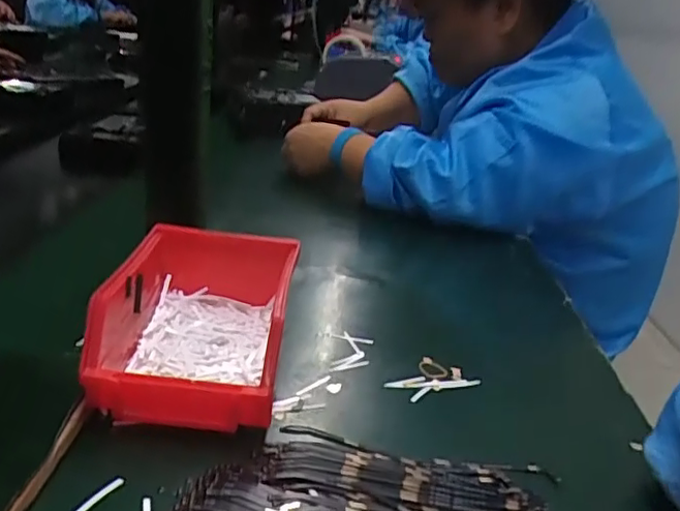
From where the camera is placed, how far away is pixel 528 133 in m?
0.683

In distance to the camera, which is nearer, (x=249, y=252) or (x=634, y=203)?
(x=249, y=252)

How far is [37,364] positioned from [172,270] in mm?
117

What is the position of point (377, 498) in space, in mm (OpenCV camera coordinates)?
(20, 126, 318)

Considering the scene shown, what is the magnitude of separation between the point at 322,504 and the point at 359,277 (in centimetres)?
29.5

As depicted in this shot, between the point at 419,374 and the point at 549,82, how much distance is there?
1.471ft

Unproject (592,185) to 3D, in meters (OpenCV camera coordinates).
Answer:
(0.290, -0.080, 0.702)

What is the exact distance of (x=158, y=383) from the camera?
33.4cm

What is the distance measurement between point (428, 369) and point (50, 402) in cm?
24.4

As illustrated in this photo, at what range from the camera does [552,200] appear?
699mm

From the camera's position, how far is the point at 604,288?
81.1 cm

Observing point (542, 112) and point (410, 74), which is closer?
point (542, 112)

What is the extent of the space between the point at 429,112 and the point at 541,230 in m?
0.324

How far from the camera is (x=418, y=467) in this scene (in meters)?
0.344

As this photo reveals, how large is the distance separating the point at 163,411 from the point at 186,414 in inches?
0.49

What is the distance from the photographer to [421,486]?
0.331 metres

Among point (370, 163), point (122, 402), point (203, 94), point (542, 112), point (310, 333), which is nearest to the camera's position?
point (122, 402)

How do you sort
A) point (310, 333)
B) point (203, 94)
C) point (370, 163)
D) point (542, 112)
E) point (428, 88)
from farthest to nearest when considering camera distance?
point (428, 88) > point (370, 163) > point (542, 112) > point (203, 94) > point (310, 333)

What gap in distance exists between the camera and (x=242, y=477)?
0.320 meters

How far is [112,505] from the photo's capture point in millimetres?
301

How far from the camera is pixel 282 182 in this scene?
0.831 meters

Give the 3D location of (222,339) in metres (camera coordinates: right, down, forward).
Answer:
(-0.077, 0.055, 0.402)
